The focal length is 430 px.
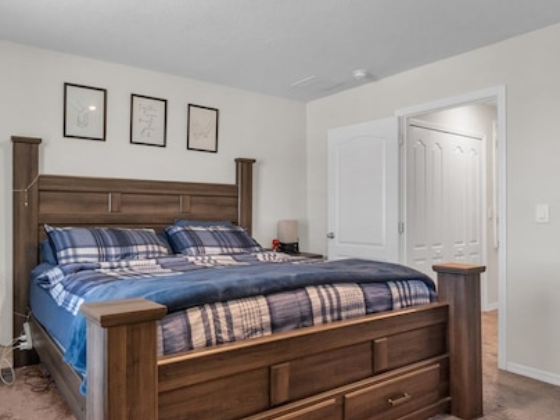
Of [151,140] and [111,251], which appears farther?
[151,140]

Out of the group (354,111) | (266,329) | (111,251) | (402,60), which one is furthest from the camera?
(354,111)

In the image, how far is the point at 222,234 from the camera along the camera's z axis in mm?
3543

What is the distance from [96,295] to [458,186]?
12.5 feet

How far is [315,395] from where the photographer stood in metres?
1.80

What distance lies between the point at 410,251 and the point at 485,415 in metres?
1.70

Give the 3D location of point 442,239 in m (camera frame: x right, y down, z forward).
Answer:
(1.55, 0.28, 4.33)

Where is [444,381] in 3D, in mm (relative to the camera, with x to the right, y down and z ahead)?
(857, 908, 2361)

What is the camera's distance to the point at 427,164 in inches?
165

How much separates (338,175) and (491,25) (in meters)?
1.85

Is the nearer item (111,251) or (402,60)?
(111,251)

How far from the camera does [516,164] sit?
3.22m

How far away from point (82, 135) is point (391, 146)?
263cm

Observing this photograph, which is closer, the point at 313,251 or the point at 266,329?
the point at 266,329

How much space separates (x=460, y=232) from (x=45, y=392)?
396cm

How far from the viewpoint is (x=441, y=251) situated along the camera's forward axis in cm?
430

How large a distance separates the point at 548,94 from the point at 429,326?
1871 mm

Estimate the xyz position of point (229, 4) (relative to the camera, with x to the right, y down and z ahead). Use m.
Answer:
(-0.31, -1.23, 2.58)

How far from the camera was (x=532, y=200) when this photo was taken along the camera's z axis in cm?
313

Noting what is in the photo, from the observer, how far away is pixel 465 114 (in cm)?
468

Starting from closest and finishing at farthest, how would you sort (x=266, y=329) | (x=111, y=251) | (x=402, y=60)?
(x=266, y=329), (x=111, y=251), (x=402, y=60)

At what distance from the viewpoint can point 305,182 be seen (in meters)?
4.87

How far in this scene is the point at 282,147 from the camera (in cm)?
466
